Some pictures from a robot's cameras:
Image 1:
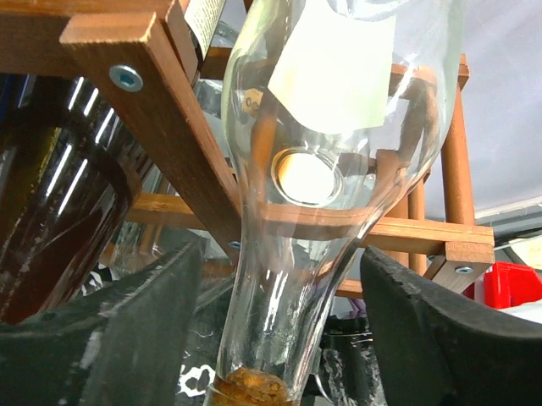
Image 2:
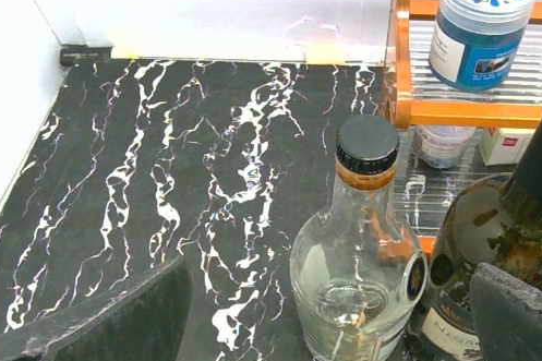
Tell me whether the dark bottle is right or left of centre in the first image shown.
Left
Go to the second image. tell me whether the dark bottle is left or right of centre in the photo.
Right
